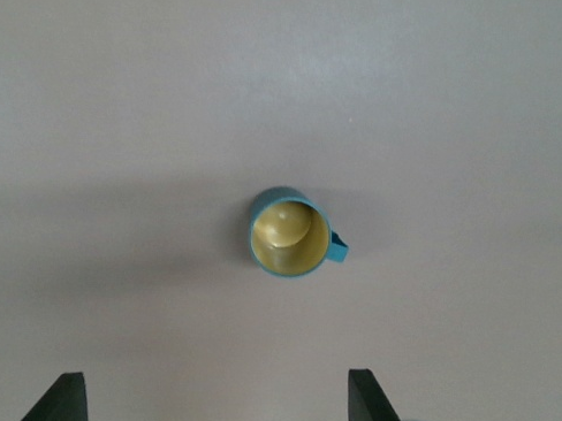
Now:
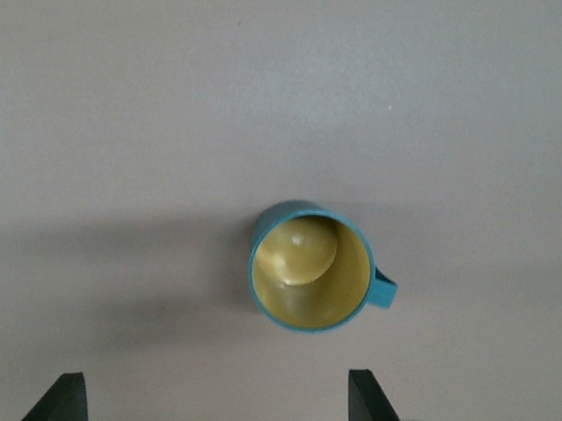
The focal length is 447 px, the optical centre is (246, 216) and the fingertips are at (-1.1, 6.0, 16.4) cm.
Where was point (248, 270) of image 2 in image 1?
[248, 237]
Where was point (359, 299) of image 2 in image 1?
[321, 256]
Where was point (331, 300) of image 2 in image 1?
[304, 258]
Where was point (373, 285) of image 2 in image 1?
[331, 247]
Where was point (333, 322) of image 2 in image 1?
[303, 271]
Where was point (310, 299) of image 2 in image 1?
[290, 257]
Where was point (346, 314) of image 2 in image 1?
[312, 266]
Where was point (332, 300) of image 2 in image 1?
[305, 258]
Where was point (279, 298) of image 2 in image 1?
[269, 255]
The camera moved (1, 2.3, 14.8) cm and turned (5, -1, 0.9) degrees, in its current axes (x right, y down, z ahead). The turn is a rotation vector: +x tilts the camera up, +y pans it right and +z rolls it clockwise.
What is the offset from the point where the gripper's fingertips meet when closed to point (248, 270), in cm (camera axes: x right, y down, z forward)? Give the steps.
In image 1: (248, 237)
Lens distortion: small
With the camera's turn undone = (248, 237) rotated by (-5, 1, -0.9) degrees = (256, 276)
Disparity in x = 256 − 248 = 8 px, too small to triangulate
Depth ≈ 28.5 cm
Right of the camera = (x − centre x) × depth / focal length = (248 − 246) × 28.5 / 447 = 0.1 cm
Down from the camera = (y − centre y) × depth / focal length = (270 − 216) × 28.5 / 447 = 3.4 cm
From the fingertips = (right, down, depth) − fingertips = (0.1, 3.4, 28.5) − (-1.1, 6.0, 16.4) = (1.2, -2.6, 12.1) cm
Between the fingers? no
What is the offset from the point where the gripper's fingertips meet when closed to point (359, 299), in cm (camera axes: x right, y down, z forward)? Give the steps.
In image 1: (321, 256)
Lens distortion: small
With the camera's turn undone = (321, 256) rotated by (-5, 1, -0.9) degrees = (331, 295)
Disparity in x = 331 − 359 = -28 px
Pixels from centre = 331 − 246 = 85 px
Depth = (focal length × move right − pixels from centre × move ahead) / disparity = (447 × 1 − 85 × 14.8) / (-28) = (447 − 1258) / (-28) = -811 / (-28) = 29.0 cm
Right of the camera = (x − centre x) × depth / focal length = (359 − 246) × 29.0 / 447 = 7.3 cm
Down from the camera = (y − centre y) × depth / focal length = (299 − 216) × 29.0 / 447 = 5.4 cm
From the fingertips = (right, down, depth) − fingertips = (7.3, 5.4, 29.0) − (-1.1, 6.0, 16.4) = (8.4, -0.6, 12.6) cm
Between the fingers? no
